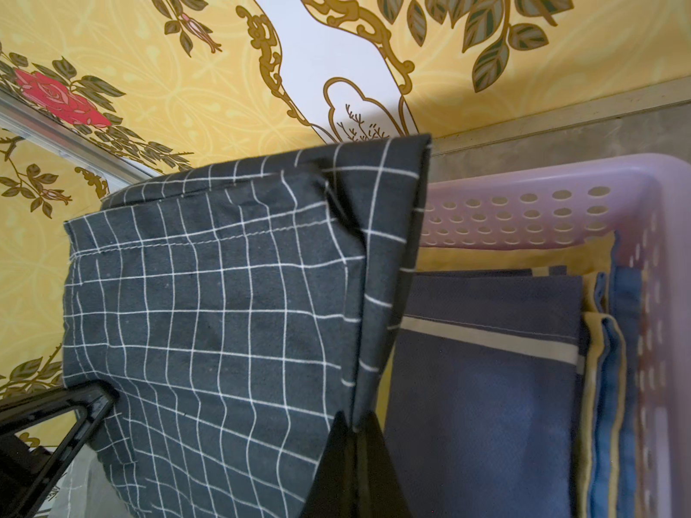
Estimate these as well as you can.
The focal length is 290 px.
Is the point at (x=441, y=383) nearer the camera than the point at (x=39, y=378), or is it the reverse?
=> Going with the point at (x=441, y=383).
Is the point at (x=291, y=281) nearer the camera than the point at (x=190, y=458), or is it the reverse?
=> Going with the point at (x=291, y=281).
Looking at this photo, what's the depth of the point at (x=137, y=427)? Report lengths in millimetres. A rough figure will do.
=> Estimated at 175 millimetres.
What depth would a depth sensor at the camera report for the point at (x=131, y=432)? Report lengths in millimetres. A rough figure will do.
=> 179 millimetres, roughly.
